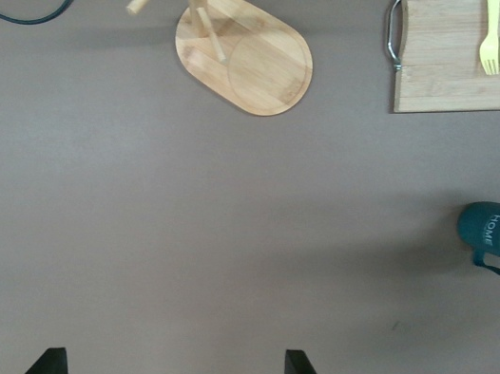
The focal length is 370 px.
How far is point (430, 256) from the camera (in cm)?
61.3
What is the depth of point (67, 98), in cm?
58.6
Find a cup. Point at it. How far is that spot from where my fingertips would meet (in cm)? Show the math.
Where the fingertips would meet: pixel (175, 371), depth ≈ 16.4 cm
Cup: pixel (482, 233), depth ≈ 54.2 cm
Ahead = object depth - fingertip depth = 54.2 - 16.4 = 37.8 cm
Right of the fingertips ≈ 43.1 cm
Down from the fingertips ≈ -6.1 cm
Total distance = √(ahead² + right² + down²) = √(37.8² + 43.1² + (-6.1)²) = 57.7 cm
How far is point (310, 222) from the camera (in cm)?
60.9
